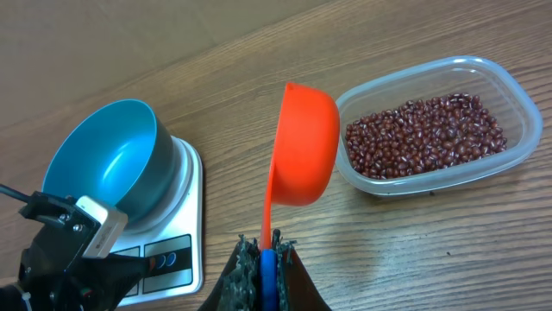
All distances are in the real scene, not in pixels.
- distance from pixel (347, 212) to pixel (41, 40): 23.9 inches
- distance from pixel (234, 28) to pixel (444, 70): 14.9 inches
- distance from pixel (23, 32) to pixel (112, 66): 5.5 inches
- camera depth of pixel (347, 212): 11.8 inches
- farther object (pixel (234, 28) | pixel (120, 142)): pixel (234, 28)
